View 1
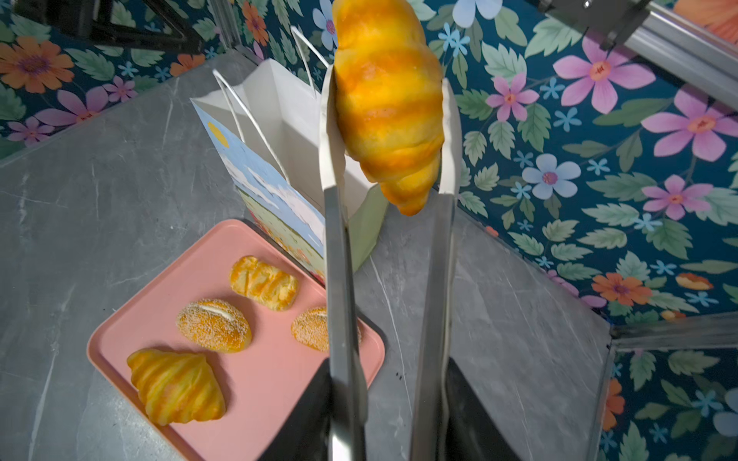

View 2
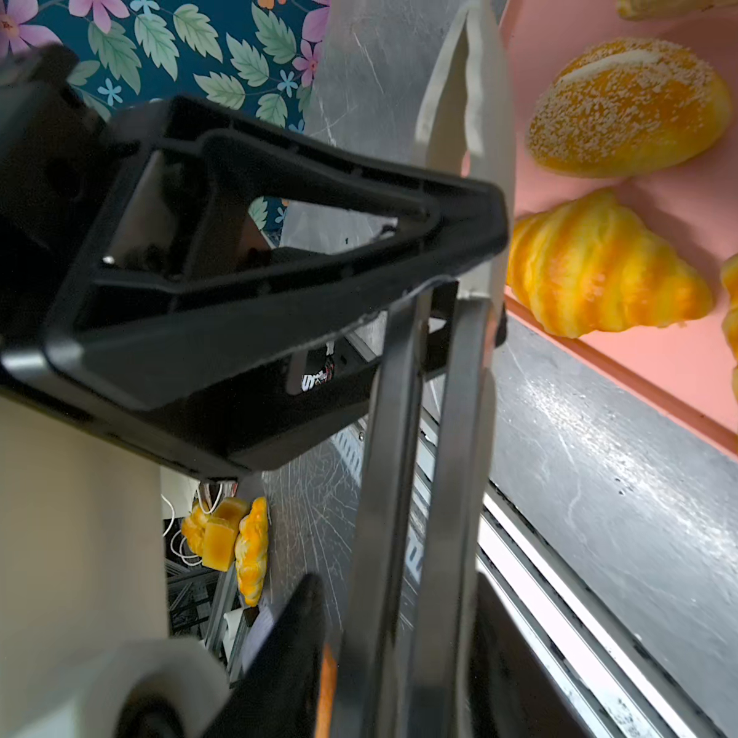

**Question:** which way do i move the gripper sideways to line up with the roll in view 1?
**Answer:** left

